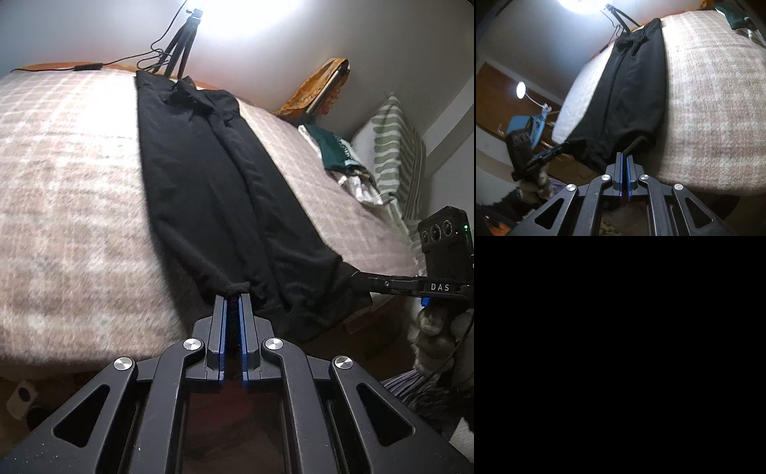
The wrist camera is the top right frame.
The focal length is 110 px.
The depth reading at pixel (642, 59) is 20.4 cm.
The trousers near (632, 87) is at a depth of 17.6 cm.
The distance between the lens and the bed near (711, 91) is 11.5 cm.
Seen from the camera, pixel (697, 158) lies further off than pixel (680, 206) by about 6.0 cm.
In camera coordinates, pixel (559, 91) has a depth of 143.7 cm.
